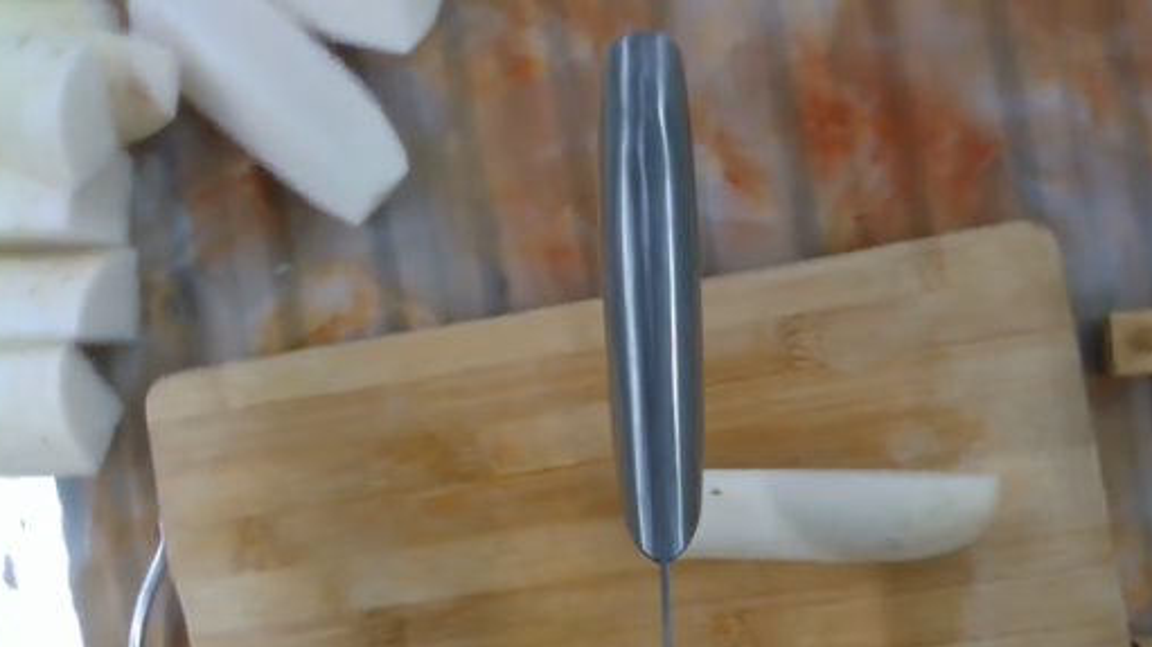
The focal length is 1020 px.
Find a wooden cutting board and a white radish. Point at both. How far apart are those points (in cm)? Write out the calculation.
Wooden cutting board: at (415, 575), depth ≈ 37.3 cm
White radish: at (55, 296), depth ≈ 37.2 cm
Gap in the image plane ≈ 16.6 cm
Depth gap = 37.3 − 37.2 = 0.1 cm
Distance = √(gap in the image plane² + depth gap²) = √(16.6² + 0.1²) = 16.6 cm
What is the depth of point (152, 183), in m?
0.404
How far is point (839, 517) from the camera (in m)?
0.337
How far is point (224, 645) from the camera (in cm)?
38.0
